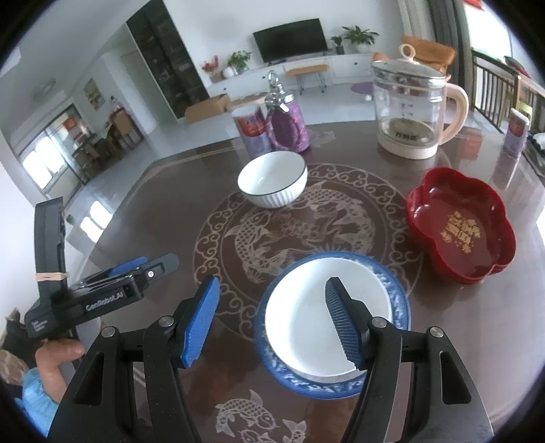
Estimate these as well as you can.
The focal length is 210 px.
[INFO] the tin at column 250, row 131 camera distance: 41.0 centimeters
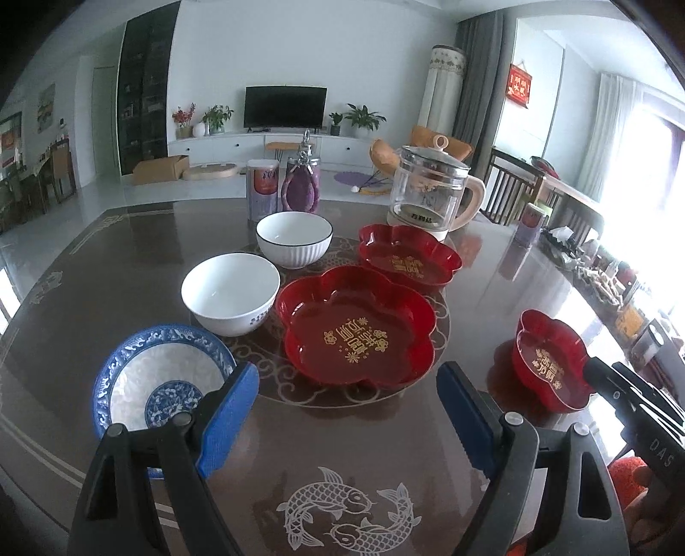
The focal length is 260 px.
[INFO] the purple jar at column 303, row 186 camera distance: 45.3 centimeters
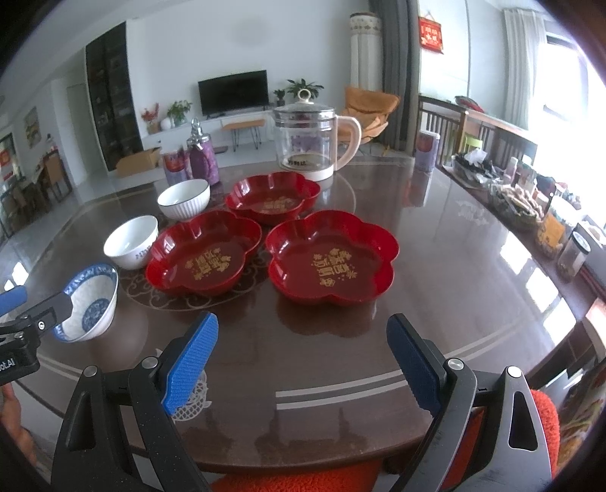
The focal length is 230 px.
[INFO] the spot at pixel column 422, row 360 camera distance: 7.1 centimeters
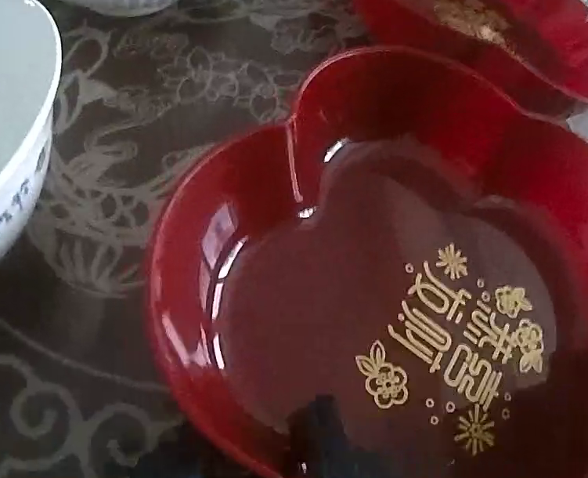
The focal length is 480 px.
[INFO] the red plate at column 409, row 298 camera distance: 14.9 centimeters
